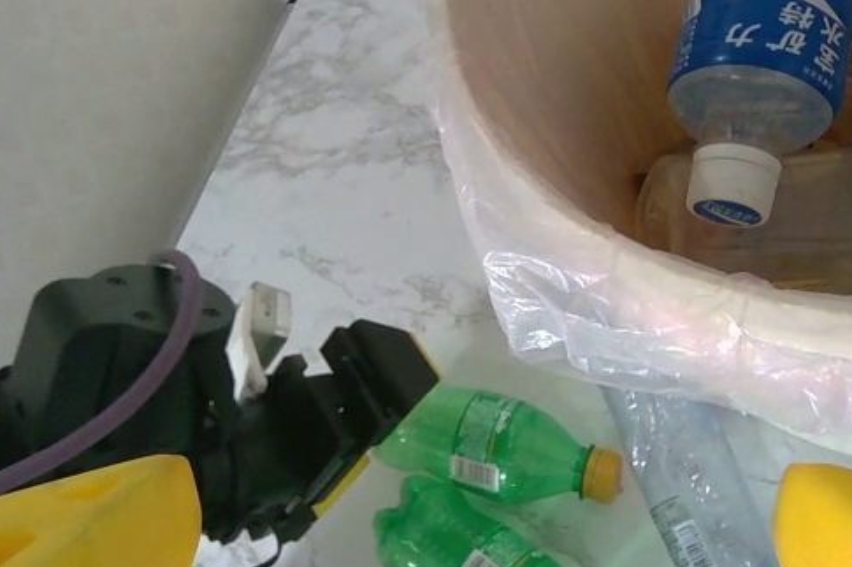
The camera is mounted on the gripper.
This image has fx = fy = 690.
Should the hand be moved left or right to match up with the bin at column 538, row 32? right
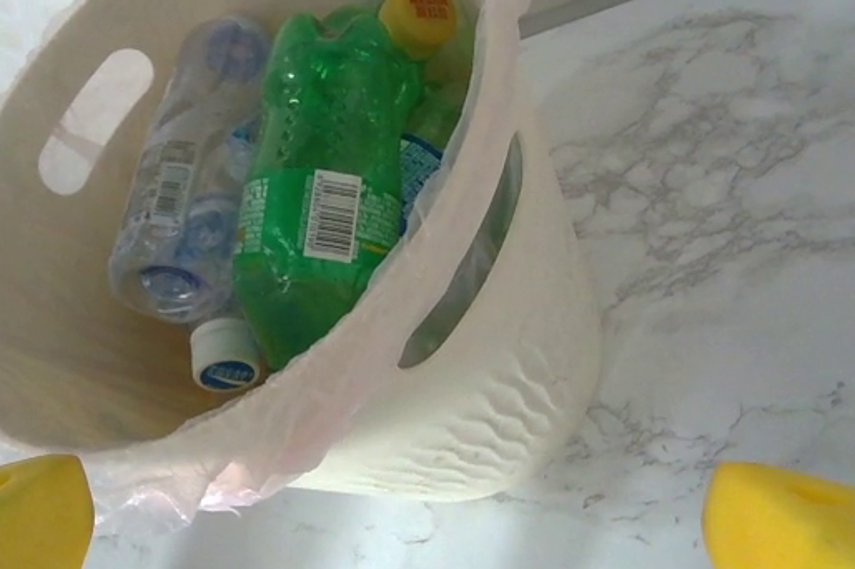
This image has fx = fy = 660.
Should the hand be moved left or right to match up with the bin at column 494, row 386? right
